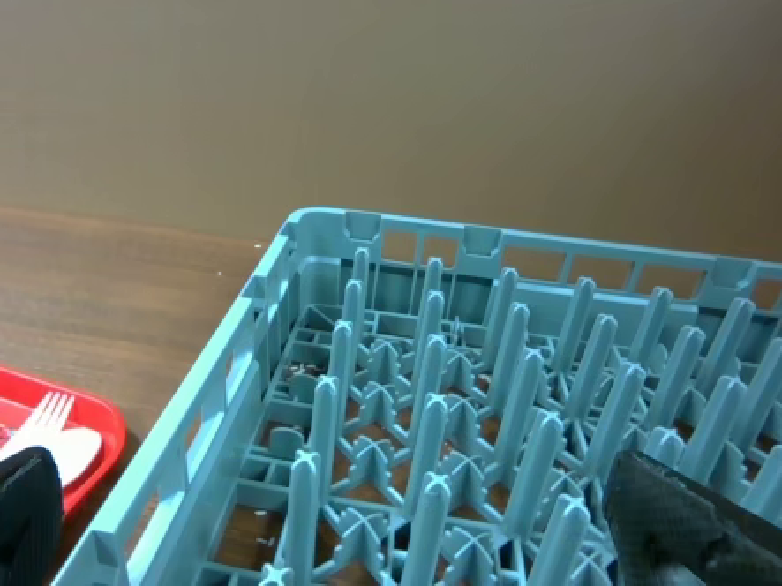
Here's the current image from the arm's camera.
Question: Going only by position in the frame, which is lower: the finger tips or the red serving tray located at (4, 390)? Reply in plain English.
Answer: In the frame, the finger tips appear lower than the red serving tray located at (4, 390).

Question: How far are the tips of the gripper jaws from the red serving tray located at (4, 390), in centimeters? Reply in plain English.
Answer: 35.9 cm in a straight line.

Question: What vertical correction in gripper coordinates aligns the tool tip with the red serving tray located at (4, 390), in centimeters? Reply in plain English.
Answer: Go 16.0 cm down.

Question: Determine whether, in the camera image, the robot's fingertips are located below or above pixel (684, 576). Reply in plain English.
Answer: The robot's fingertips appear above pixel (684, 576) in the camera image.

